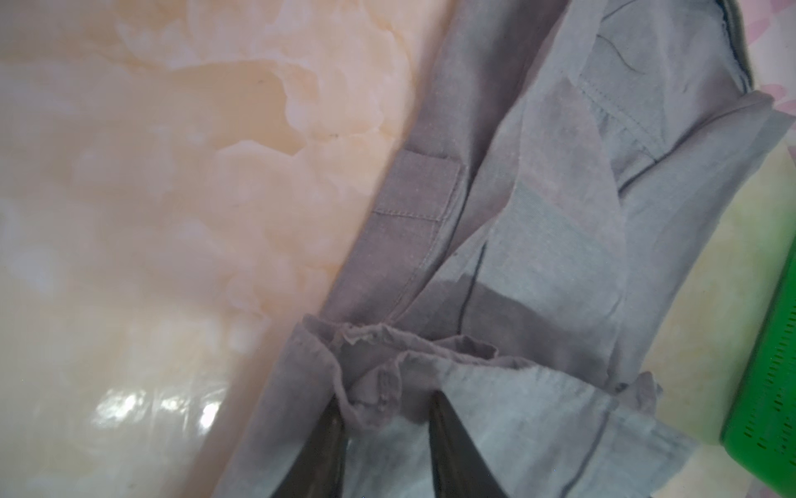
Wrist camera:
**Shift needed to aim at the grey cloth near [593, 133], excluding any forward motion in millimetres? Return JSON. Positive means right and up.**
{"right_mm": 115, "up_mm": 72}

